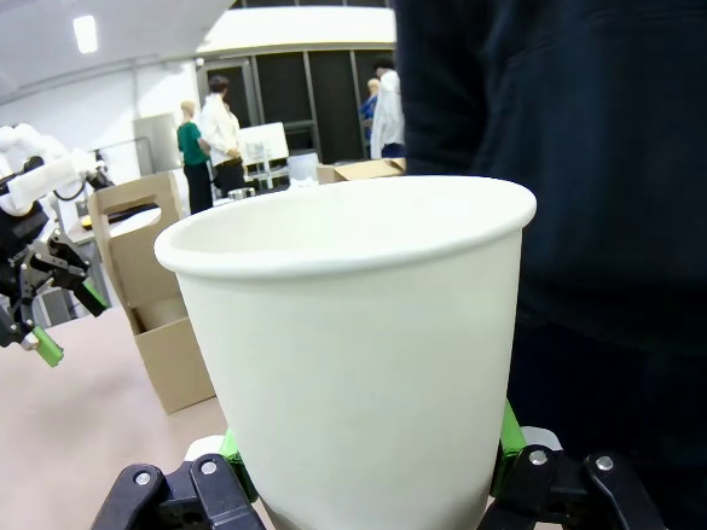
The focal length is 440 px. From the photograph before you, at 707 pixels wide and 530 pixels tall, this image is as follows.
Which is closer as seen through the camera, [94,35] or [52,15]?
[52,15]

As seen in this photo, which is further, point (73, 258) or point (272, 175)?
point (272, 175)

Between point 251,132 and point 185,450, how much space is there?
4.79 m

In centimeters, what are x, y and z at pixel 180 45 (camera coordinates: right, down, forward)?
(-225.2, -289.8, 497.2)

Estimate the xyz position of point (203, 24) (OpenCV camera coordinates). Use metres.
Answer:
(-1.713, -2.776, 4.342)

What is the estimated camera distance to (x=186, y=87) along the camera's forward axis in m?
5.60

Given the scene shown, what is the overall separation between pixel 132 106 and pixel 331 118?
2.92 m

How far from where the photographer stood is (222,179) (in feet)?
13.36

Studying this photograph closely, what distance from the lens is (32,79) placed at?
13.558ft

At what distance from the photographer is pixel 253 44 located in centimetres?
548.3

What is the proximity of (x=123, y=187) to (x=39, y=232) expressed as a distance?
0.10m

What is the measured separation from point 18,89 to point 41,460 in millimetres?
6272

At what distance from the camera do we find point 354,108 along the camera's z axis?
6.50 meters

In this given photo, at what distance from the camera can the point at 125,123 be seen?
17.319 feet

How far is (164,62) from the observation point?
17.571 feet

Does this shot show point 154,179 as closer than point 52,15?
Yes

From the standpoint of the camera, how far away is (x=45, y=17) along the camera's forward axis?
2535 millimetres

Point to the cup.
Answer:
(354, 360)
